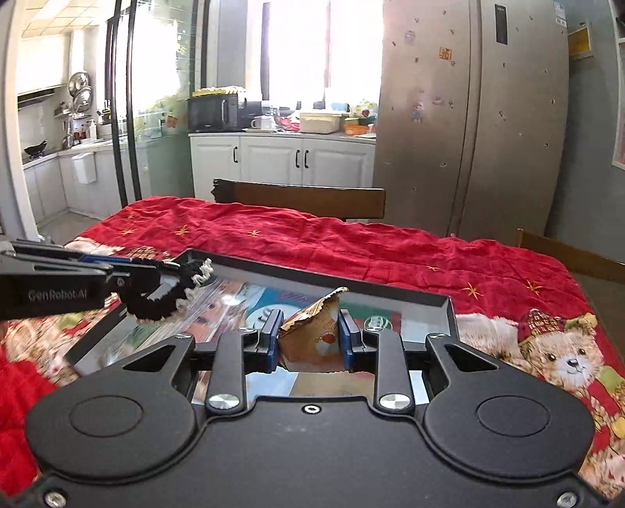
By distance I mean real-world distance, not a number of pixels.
### how far is it the point at (327, 83) to the point at (375, 236)
Roughly is fine.
1828mm

### Tell me whether the point at (346, 207) is closer to the camera than the point at (375, 236).
no

### How far off is the point at (555, 253) from whoever took this picture? Roughly is fine.
493mm

